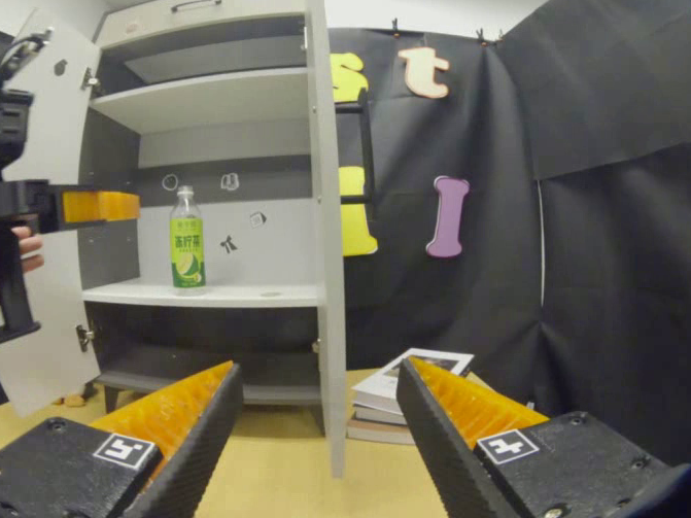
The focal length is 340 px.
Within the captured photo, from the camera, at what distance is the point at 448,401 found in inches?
4.48

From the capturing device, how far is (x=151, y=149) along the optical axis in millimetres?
699

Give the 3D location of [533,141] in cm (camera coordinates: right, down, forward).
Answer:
(66.9, -44.1, 94.7)

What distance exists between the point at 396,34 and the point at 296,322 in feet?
3.96

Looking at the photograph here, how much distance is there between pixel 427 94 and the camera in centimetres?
98.1

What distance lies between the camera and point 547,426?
7.6 centimetres

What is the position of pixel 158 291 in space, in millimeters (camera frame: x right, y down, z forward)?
(-364, 80, 569)

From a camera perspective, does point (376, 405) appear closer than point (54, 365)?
No

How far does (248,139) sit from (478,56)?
966 mm

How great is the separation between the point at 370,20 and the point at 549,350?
1.59 m

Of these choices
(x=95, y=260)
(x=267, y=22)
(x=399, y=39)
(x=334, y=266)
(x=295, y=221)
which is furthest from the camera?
(x=399, y=39)

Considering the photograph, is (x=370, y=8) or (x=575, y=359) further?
(x=370, y=8)

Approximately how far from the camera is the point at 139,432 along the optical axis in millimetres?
78

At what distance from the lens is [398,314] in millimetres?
1047

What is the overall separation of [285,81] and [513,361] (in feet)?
4.09

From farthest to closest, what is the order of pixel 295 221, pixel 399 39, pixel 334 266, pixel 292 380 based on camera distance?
pixel 399 39 → pixel 295 221 → pixel 292 380 → pixel 334 266

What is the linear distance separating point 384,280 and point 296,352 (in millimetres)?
369

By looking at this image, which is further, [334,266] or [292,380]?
[292,380]

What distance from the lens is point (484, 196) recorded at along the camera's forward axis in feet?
3.36

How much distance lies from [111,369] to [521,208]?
1.29 m

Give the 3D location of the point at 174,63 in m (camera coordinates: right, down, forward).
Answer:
(-0.398, -0.529, 0.579)

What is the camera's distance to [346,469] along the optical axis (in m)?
0.53

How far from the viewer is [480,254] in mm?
1045
